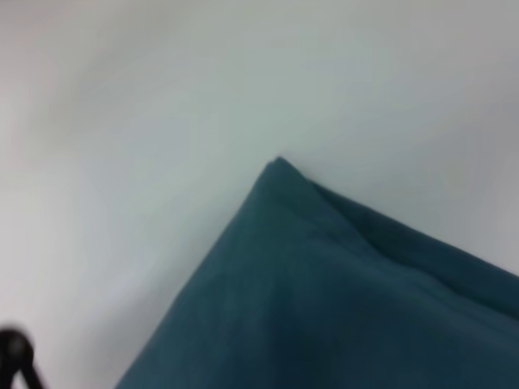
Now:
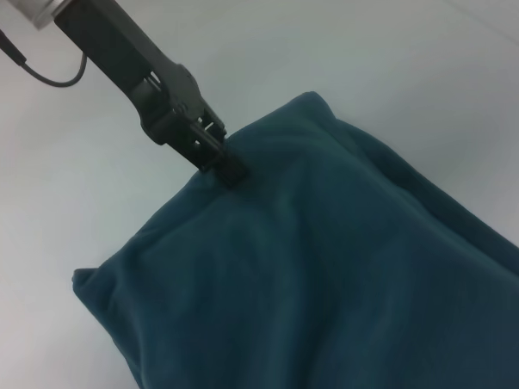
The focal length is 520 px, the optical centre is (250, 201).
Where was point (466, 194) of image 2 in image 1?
out of view
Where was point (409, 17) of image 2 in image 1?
out of view
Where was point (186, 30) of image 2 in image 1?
out of view
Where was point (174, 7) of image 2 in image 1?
out of view
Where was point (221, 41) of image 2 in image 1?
out of view
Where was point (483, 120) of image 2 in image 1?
out of view
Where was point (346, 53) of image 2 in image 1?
out of view
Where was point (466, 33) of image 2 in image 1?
out of view
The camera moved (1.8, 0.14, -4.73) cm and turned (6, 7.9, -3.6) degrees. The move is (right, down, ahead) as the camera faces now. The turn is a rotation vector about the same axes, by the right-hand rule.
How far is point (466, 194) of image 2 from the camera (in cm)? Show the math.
Match in image 1: out of view, so can't triangulate
Depth: about 38.3 cm
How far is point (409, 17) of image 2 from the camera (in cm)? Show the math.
Match in image 1: out of view, so can't triangulate
Depth: about 49.8 cm
